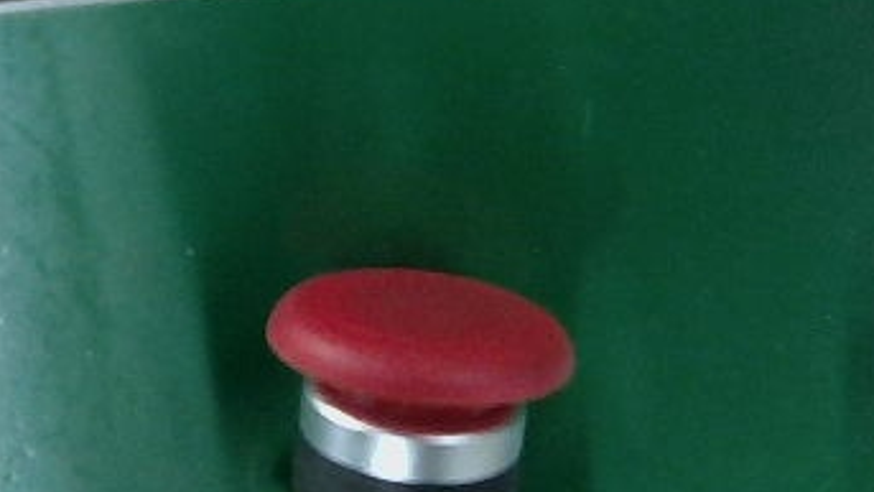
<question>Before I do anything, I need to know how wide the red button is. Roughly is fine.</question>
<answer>0.02 m.</answer>
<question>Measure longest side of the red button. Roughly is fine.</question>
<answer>0.04 m.</answer>
